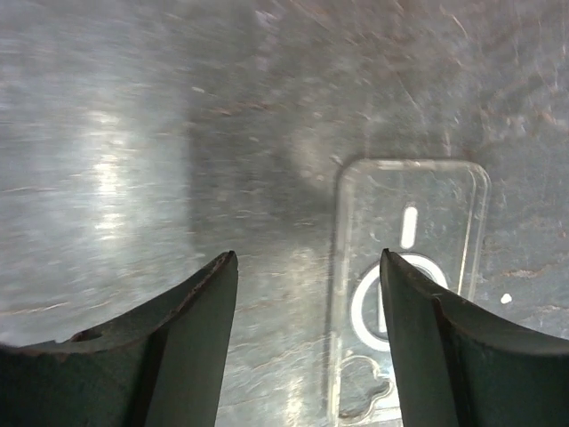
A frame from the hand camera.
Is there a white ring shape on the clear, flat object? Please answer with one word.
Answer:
Yes
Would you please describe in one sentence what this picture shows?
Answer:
A clear phone case with a white ring and a short white bar on it lies on a dark, scuffed, shiny surface, with two gripper fingers reaching in from the bottom of the view.
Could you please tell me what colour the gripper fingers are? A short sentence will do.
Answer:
The gripper fingers are black.
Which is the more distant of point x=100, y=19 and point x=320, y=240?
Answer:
point x=320, y=240
